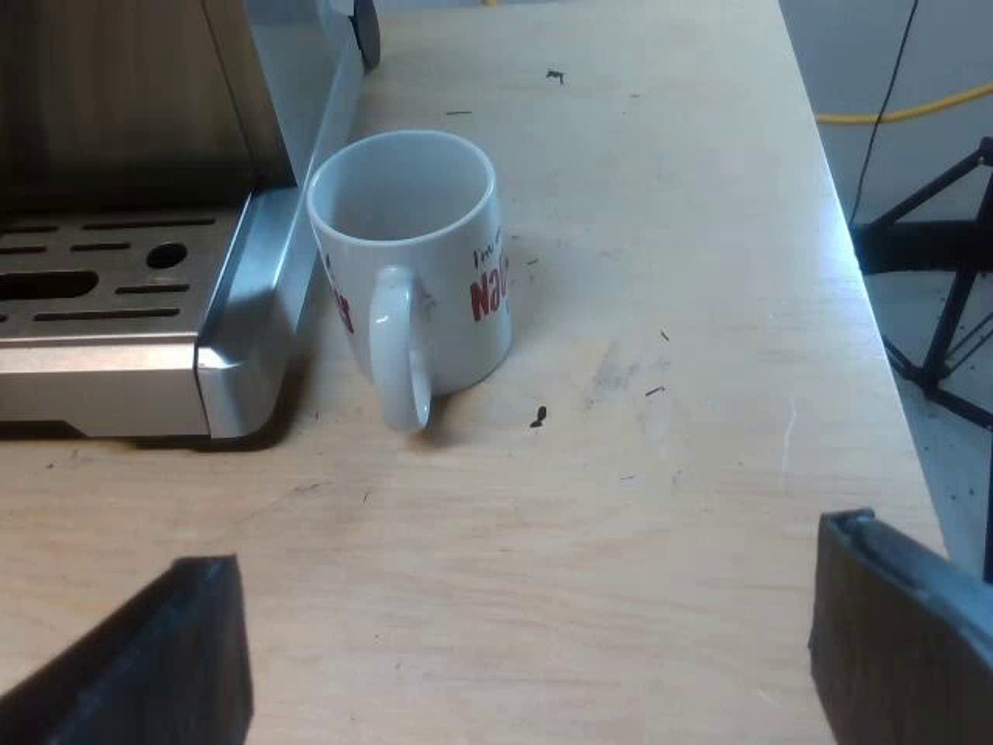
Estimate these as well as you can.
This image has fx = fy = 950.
Question: How wide is the white mug seen at (401, 205), for grasping purposes?
Answer: 77 mm.

Question: depth from camera for the white mug seen at (401, 205)
Answer: 452 mm.

Question: Give me the depth of the silver espresso machine seen at (166, 124).
Answer: 461 mm.

Question: Give me the longest visible dimension of the white mug seen at (401, 205).
Answer: 122 mm.

Question: Checking: how far is the silver espresso machine seen at (166, 124) from the white mug seen at (401, 205)?
Answer: 121 mm.

